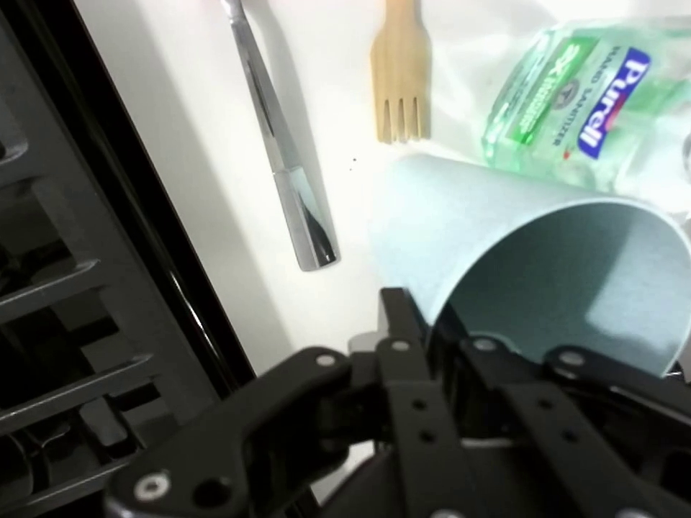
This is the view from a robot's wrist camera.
what depth is the spot at (286, 222) at
Answer in a sentence.
Seen from the camera, the spot at (286, 222) lies at a depth of 0.259 m.
What's the depth to the cup at pixel (466, 209)? Answer in a sentence.
Relative to the camera, the cup at pixel (466, 209) sits at a depth of 0.165 m.
depth from camera for the spot at (660, 347)
Answer in a sentence.
The distance from the camera to the spot at (660, 347) comes out to 0.175 m.
What's the camera's distance to the spot at (269, 242)? Answer in a sentence.
Measured from the camera, the spot at (269, 242) is 0.265 m away.
the spot at (597, 225) vs the spot at (171, 170), which is further away
Answer in a sentence.
Given the spot at (597, 225) and the spot at (171, 170), the farther one from the lens is the spot at (171, 170).
From where the camera sits, does the spot at (142, 46) lie nearer than the spot at (391, 488)?
Nope.
